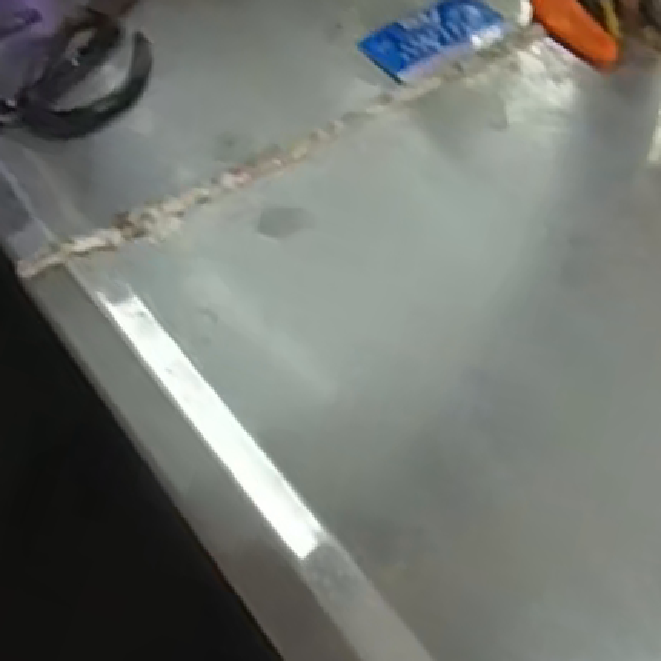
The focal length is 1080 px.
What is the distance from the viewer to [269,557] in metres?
0.42

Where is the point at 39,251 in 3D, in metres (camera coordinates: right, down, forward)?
(-0.142, -0.038, 0.548)

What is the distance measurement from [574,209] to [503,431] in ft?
0.50

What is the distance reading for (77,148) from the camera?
0.63 m

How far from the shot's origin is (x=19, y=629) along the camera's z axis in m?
1.10

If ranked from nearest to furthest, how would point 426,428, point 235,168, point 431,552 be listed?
point 431,552 < point 426,428 < point 235,168

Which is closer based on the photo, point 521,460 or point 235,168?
point 521,460

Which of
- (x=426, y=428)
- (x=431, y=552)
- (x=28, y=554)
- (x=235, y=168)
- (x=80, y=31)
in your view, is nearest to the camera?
(x=431, y=552)

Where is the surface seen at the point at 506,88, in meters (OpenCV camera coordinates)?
(0.101, -0.139, 0.622)

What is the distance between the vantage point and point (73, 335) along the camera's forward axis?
1.715 feet

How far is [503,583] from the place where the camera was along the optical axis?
0.42 meters

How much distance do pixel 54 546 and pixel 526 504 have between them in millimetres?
779

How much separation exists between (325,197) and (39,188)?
153 mm

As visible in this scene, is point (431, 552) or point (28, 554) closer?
point (431, 552)

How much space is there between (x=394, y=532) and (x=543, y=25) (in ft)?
1.16

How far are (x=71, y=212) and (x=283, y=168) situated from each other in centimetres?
11.3

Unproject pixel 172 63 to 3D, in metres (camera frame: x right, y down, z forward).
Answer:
(-0.092, -0.156, 0.653)

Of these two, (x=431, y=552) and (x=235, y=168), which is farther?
(x=235, y=168)

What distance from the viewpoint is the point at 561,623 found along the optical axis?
0.40 metres

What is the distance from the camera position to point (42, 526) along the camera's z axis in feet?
3.68

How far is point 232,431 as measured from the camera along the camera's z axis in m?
0.46

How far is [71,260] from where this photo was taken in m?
0.55

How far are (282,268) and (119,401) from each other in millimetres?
110
